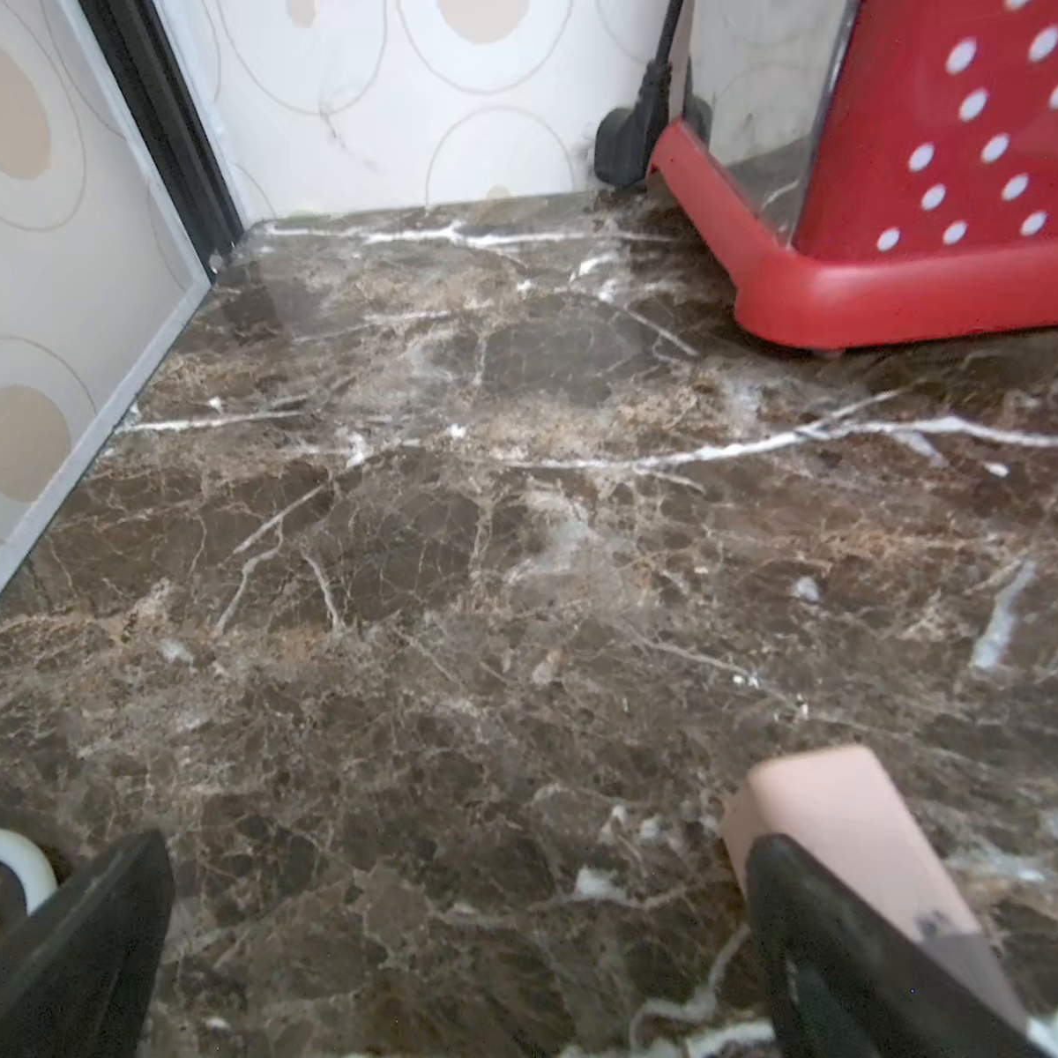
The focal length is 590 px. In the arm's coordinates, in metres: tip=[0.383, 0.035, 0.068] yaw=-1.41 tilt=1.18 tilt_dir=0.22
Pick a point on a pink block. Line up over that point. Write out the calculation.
Pink block: at (824, 817)
Going straight down, the gripper lands at: (494, 933)
Error right in the image ≈ 0.068 m
Error up in the image ≈ 0.010 m
Image right, in the arm's axes = (cos(yaw), sin(yaw)) = (cos(-1.41), sin(-1.41)) = (0.160, -0.987)
Image up, in the arm's axes = (-sin(yaw), cos(yaw)) = (0.987, 0.160)
Move = error right × image right + error up × image up = 0.068 × (0.160, -0.987) + 0.010 × (0.987, 0.160) = (0.021, -0.066) m
Goal = tip + move = (0.383, 0.035) + (0.021, -0.066) = (0.404, -0.031) m
Length of the move = √(0.021² + (-0.066)²) = 0.069 m
Lined up already (within 0.02 m)? 0.069 ≥ 0.02, so no
